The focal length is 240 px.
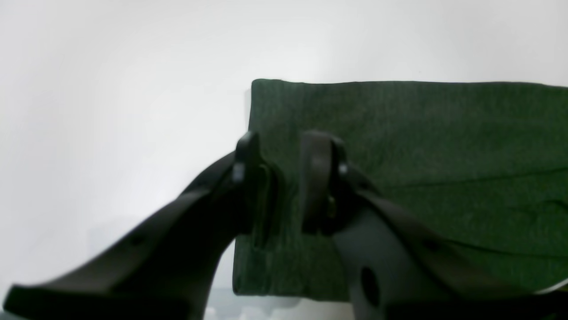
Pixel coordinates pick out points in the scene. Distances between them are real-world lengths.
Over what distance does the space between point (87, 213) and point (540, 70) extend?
0.368 metres

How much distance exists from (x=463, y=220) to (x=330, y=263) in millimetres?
113

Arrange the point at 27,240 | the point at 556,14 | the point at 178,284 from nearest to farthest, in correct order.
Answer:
the point at 178,284 < the point at 27,240 < the point at 556,14

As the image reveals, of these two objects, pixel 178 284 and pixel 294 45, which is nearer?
pixel 178 284

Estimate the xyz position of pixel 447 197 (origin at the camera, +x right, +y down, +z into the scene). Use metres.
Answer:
(0.123, 0.027, 0.187)

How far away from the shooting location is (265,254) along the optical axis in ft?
0.536

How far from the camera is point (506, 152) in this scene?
0.643 feet

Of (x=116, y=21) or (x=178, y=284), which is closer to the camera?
(x=178, y=284)

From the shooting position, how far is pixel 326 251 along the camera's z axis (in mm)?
171

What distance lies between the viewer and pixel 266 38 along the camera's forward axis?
0.545ft

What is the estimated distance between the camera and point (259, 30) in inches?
6.52

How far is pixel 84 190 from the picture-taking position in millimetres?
154

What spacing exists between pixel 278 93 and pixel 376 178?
94 millimetres

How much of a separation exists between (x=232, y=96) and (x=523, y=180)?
24.4cm

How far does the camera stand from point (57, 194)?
0.152 meters

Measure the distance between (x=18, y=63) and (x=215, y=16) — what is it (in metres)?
0.126

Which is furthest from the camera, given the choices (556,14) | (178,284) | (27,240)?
(556,14)

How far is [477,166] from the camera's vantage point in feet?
0.627

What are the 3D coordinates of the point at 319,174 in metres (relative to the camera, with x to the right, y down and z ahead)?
(0.011, 0.004, 0.085)

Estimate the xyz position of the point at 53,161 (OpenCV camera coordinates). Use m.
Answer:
(-0.150, -0.001, 0.151)

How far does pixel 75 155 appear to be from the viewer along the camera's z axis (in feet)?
0.500
